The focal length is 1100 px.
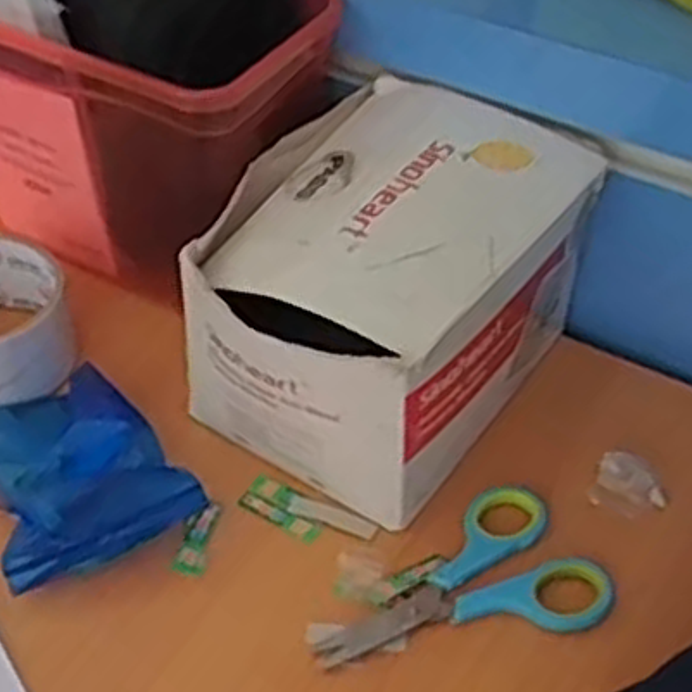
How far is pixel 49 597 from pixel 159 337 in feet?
0.503

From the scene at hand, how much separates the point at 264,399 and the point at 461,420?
0.098 metres

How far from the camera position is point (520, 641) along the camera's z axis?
424mm

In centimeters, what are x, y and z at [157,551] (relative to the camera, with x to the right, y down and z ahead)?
(-7.8, 8.6, 44.9)

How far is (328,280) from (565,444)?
146mm

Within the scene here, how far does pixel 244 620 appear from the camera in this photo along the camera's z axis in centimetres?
42.7

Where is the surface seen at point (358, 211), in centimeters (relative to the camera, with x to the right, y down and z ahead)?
(0.5, -5.5, 45.5)

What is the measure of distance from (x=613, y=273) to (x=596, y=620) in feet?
0.597

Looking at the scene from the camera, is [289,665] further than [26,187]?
No

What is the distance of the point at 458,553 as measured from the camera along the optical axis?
451 millimetres

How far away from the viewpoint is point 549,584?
0.439 m

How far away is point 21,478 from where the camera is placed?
1.475 ft

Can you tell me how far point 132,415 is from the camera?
469 mm

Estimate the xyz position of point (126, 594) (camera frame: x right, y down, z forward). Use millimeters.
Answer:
(-89, 100, 435)

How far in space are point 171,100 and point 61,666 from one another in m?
0.231

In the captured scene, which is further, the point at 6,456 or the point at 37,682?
the point at 6,456

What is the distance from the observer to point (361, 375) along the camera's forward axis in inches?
15.94

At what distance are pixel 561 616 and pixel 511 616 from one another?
0.019 m

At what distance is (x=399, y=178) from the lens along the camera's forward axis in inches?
18.48

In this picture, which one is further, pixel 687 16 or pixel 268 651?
pixel 687 16

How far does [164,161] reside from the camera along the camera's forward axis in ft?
1.652

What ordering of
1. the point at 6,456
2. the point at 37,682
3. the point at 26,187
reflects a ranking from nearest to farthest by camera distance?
the point at 37,682, the point at 6,456, the point at 26,187

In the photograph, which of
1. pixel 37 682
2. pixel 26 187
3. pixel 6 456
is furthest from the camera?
pixel 26 187
